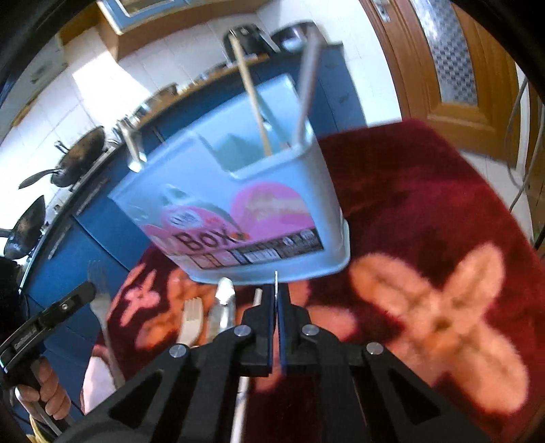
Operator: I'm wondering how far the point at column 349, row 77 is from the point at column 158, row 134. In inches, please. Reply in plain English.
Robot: From the point at column 158, row 134 to the point at column 349, row 77 it is 49.5 inches.
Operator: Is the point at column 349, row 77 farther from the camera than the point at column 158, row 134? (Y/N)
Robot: Y
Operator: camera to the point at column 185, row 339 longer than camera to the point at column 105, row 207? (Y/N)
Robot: N
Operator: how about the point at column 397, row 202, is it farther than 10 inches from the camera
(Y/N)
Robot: N
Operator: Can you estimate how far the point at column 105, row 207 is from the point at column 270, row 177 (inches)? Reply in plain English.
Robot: From the point at column 270, row 177 to the point at column 105, row 207 it is 25.5 inches.
